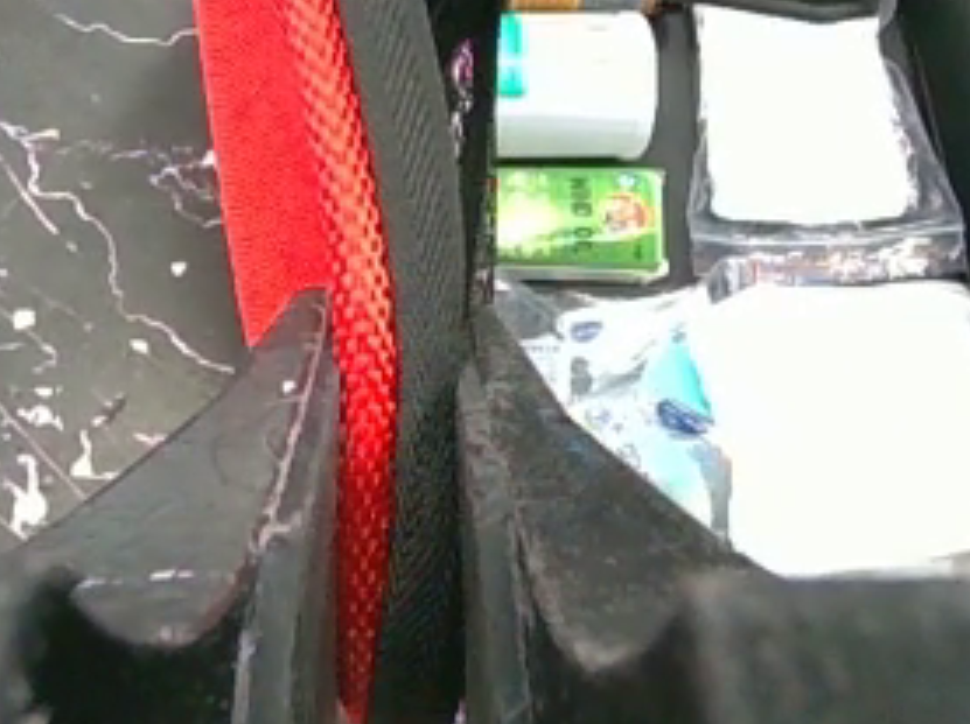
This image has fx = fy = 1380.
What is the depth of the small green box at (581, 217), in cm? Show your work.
Real size ≈ 3.3 cm
Edges: (581, 169), (581, 278)
Size in pixels = 278 - 169 = 109 px
Depth = focal length × real size / size in pixels = 1380 × 3.3 / 109 = 41.8 cm
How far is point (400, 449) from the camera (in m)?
0.114
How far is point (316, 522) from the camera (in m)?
0.099
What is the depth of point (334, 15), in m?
0.126
